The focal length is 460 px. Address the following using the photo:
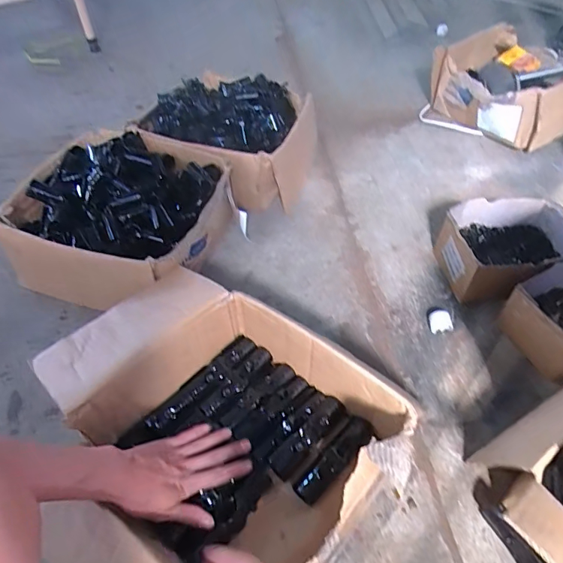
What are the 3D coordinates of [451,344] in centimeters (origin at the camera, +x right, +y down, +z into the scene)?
(28.0, 10.3, 75.4)

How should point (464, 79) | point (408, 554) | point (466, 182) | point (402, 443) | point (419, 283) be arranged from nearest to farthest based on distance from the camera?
point (402, 443) < point (408, 554) < point (419, 283) < point (466, 182) < point (464, 79)

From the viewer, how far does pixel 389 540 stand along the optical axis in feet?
1.902

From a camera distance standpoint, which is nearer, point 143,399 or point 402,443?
point 402,443

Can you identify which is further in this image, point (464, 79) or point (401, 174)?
point (464, 79)

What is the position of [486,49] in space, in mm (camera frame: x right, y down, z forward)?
(562, -638, 1256)

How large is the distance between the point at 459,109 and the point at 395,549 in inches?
41.02

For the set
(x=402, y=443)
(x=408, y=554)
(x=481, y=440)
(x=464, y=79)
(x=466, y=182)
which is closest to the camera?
(x=402, y=443)

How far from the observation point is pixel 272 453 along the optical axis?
621 mm

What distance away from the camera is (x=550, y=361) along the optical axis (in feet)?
2.249

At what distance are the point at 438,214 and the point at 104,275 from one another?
667 millimetres

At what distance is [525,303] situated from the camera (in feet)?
2.263

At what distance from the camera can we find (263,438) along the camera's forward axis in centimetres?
63.5

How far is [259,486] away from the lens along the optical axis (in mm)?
594

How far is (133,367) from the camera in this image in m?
0.595

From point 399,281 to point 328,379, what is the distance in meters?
0.289

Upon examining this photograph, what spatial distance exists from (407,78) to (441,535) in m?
1.307

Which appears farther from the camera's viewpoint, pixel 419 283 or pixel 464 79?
pixel 464 79

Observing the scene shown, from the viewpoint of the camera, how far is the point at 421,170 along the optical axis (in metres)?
1.050

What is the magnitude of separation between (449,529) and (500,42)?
126.3 centimetres

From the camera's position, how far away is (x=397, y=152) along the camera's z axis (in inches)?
42.95

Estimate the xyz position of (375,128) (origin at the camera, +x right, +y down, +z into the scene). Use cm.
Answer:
(24.0, -38.9, 116.6)

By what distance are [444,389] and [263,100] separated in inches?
30.06
